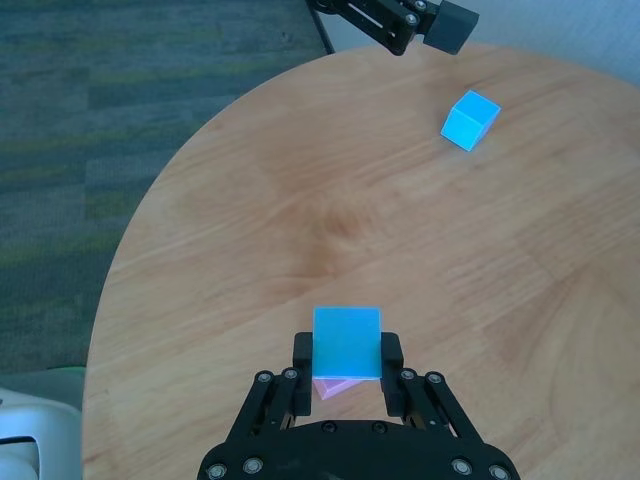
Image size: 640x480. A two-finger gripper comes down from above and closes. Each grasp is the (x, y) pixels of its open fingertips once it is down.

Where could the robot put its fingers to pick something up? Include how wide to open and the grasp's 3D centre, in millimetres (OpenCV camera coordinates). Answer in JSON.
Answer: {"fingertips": [[439, 113], [493, 145]], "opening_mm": 54, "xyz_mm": [126, -98, 340]}

